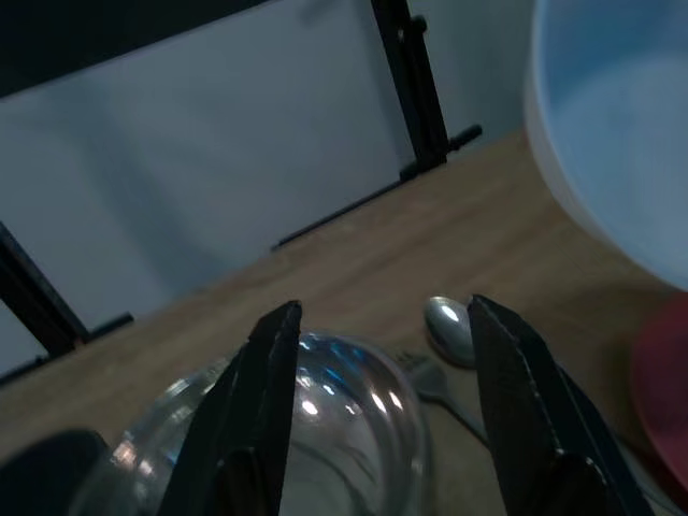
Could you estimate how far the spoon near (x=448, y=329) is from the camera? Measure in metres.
0.309 metres.
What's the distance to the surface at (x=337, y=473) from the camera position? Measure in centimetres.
22.4 centimetres.
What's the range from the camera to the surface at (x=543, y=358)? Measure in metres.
0.079 metres.
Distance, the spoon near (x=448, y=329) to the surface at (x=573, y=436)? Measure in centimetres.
24.7 centimetres.
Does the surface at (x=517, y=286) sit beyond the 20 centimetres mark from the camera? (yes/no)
Yes.
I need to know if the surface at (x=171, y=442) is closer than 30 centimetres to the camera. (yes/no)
Yes.
